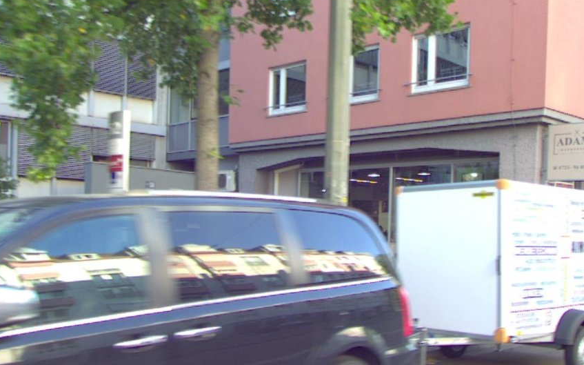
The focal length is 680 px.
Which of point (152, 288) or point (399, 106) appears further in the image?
point (399, 106)

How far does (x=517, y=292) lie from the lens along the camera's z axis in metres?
7.11

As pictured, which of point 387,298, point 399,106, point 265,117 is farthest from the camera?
point 265,117

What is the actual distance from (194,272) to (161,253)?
25 cm

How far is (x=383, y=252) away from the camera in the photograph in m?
5.07

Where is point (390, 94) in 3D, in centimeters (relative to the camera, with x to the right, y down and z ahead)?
(263, -228, 1927)

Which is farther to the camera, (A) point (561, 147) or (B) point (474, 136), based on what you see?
(B) point (474, 136)

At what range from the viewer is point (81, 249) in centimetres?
316

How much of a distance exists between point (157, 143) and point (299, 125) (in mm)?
7894

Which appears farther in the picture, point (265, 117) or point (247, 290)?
point (265, 117)

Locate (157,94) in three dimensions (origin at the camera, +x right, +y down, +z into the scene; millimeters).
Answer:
(-5388, -3369, 27218)

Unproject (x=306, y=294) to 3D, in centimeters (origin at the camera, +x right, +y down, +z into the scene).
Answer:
(8, 67, 424)

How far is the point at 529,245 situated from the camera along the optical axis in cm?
730

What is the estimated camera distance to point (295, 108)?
21.9 metres

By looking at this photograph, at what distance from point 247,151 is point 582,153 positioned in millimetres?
10977

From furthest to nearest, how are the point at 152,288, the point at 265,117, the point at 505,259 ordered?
the point at 265,117 → the point at 505,259 → the point at 152,288

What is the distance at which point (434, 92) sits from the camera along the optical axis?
1829 centimetres

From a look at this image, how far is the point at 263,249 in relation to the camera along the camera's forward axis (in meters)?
4.06

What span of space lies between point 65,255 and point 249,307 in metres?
1.06

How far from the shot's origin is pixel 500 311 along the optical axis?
6990 mm

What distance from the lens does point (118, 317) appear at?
3.33m

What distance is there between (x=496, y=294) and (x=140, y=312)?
4.69 m

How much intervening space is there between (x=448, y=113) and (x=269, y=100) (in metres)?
6.67
